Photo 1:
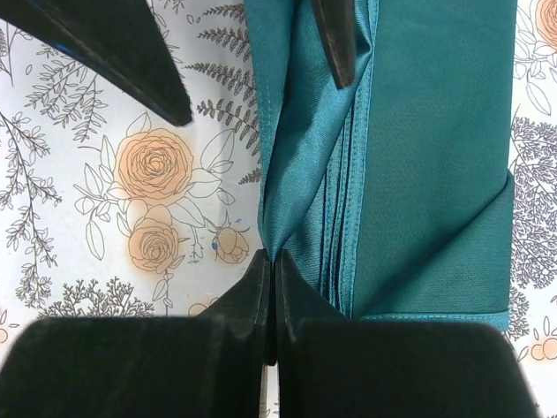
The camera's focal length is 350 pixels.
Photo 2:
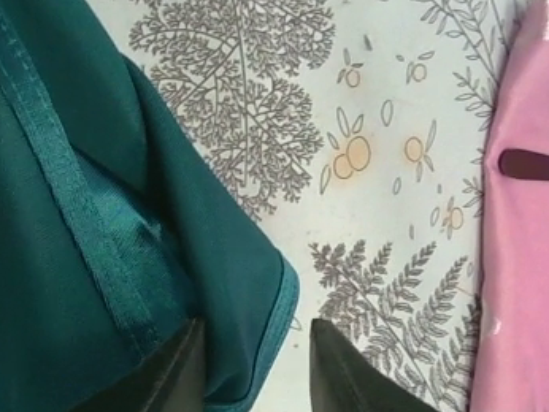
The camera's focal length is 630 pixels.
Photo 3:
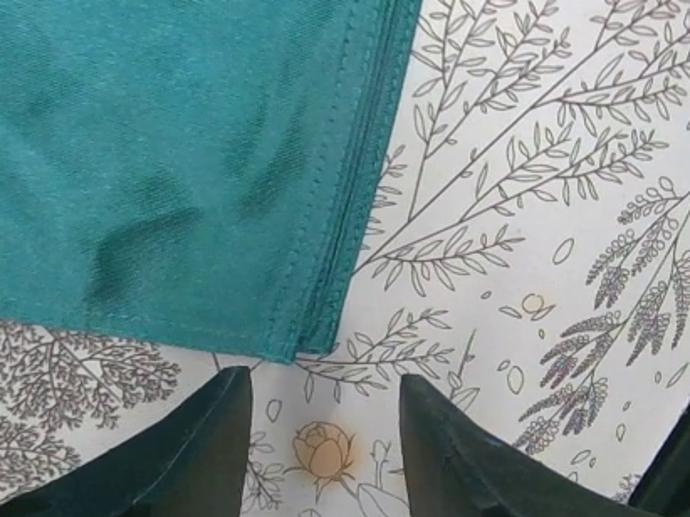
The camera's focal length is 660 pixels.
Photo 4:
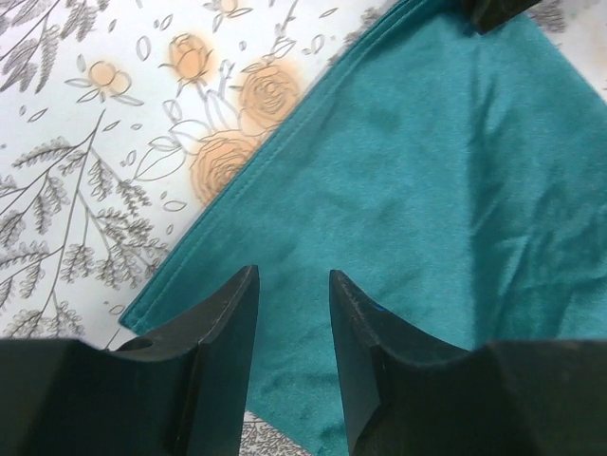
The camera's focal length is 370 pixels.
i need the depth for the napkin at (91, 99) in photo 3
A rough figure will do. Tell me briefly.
15 cm from the camera.
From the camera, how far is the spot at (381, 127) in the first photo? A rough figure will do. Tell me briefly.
18 cm, roughly.
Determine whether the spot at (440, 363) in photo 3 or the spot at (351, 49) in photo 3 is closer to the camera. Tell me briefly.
Going with the spot at (351, 49) in photo 3.
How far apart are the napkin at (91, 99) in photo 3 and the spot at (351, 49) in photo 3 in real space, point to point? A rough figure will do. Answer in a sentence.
I get 6 cm.
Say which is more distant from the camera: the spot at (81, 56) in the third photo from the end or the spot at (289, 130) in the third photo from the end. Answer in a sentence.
That would be the spot at (289, 130) in the third photo from the end.
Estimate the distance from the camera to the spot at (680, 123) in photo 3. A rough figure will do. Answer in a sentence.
It's about 18 cm away.
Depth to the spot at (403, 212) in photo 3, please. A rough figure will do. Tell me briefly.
Maybe 17 cm.
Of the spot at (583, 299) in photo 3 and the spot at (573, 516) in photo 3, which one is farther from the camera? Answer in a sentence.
The spot at (583, 299) in photo 3 is the more distant one.
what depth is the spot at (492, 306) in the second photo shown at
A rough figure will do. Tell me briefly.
Maybe 24 cm.
